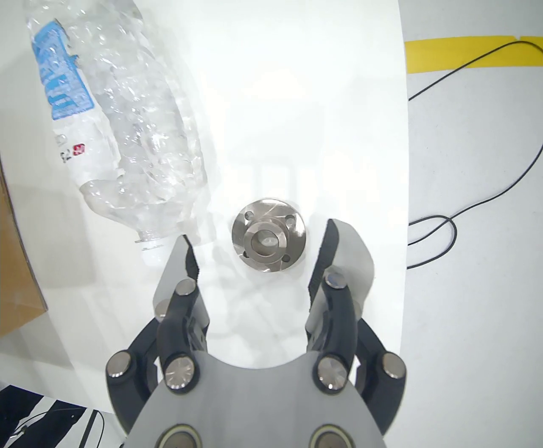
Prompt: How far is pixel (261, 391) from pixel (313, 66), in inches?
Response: approximately 6.7 in

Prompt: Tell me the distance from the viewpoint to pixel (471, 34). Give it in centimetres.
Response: approximately 51.0 cm

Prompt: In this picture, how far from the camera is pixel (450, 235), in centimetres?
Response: approximately 64.0 cm

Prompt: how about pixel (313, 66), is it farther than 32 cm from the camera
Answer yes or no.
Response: no

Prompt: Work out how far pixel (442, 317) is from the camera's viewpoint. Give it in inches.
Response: approximately 27.4 in

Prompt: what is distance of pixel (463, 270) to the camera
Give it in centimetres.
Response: approximately 65.5 cm

